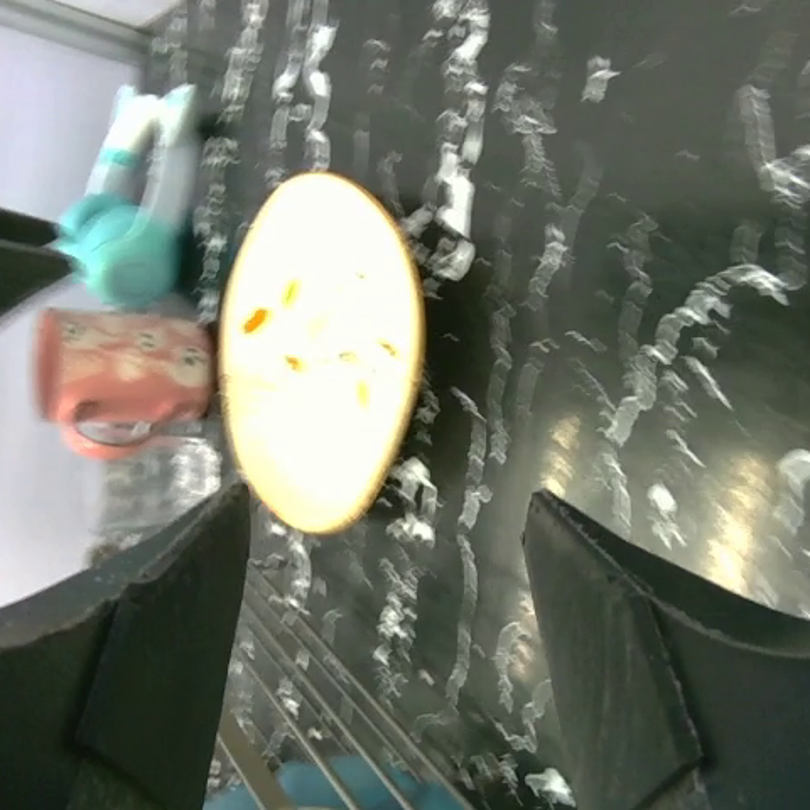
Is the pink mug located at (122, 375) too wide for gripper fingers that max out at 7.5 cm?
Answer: yes
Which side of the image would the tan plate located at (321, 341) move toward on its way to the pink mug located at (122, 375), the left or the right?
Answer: left
